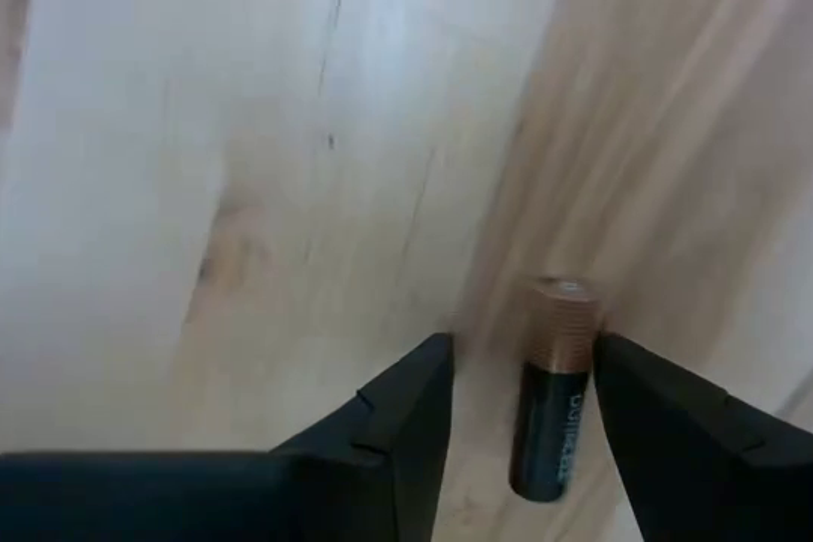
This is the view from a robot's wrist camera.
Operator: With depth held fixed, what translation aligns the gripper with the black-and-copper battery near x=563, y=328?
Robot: 9 millimeters to the right, 9 millimeters up
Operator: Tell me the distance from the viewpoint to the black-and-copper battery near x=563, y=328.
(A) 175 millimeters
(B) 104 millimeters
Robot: B
